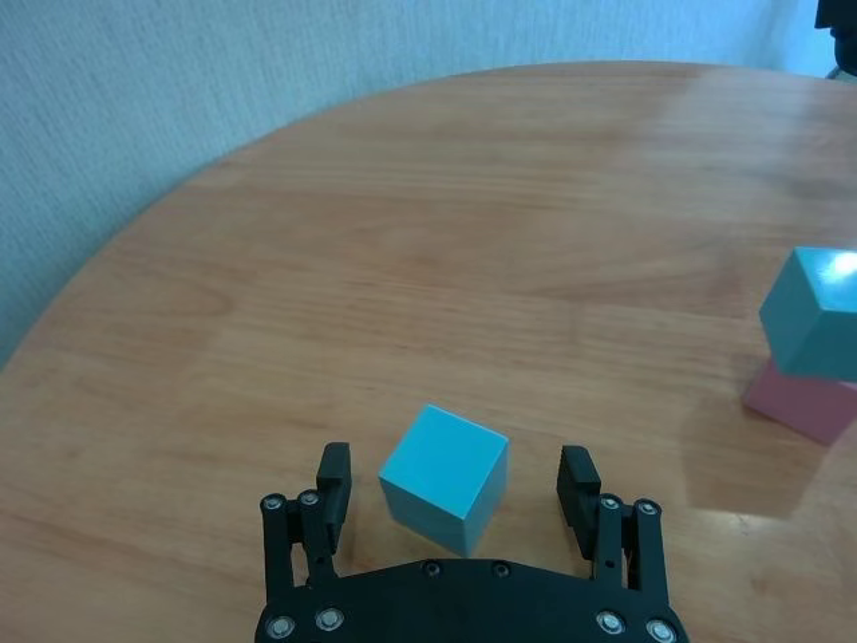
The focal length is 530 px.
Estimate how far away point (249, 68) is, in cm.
37.7
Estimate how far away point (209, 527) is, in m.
0.18
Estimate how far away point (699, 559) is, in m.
0.16
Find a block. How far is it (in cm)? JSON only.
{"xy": [445, 477], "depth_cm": 15.6}
